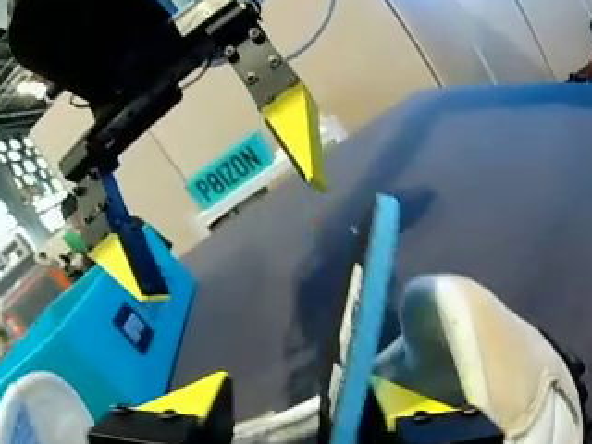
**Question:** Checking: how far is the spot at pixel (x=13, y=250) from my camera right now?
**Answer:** 116.1 in.

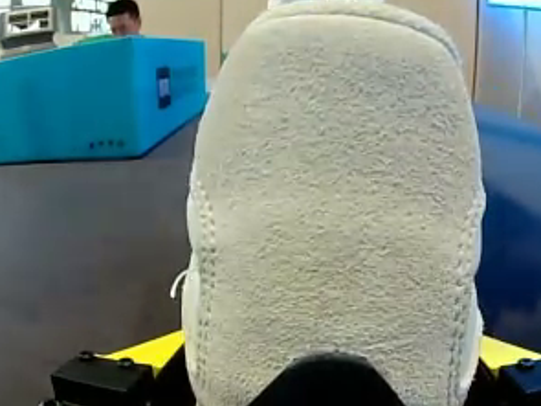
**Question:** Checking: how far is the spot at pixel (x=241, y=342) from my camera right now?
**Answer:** 3.1 in.

